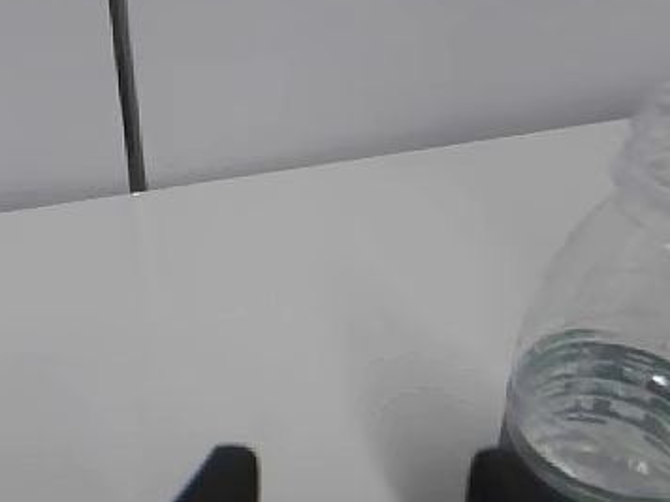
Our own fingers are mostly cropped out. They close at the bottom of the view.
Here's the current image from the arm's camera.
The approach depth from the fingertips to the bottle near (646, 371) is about 0.090 m.
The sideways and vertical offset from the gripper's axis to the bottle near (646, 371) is 0.065 m right and 0.032 m down.
